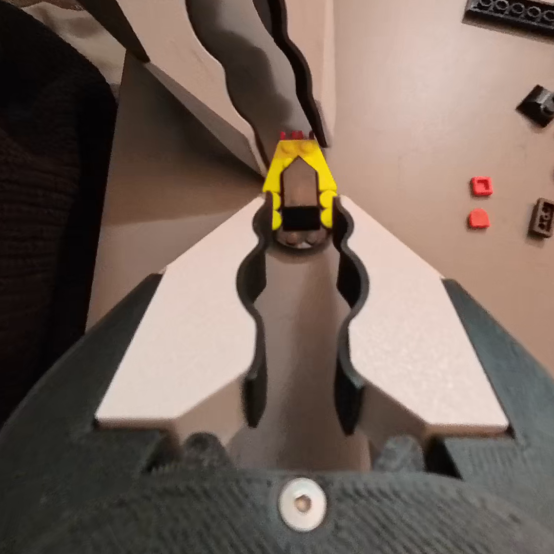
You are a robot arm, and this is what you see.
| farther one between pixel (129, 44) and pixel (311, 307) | pixel (311, 307) |
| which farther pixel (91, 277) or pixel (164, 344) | pixel (91, 277) |
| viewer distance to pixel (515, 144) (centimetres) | 16.8 |
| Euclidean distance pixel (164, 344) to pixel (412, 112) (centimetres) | 15.7 |
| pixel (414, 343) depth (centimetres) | 7.7 |
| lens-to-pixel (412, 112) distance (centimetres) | 17.5 |
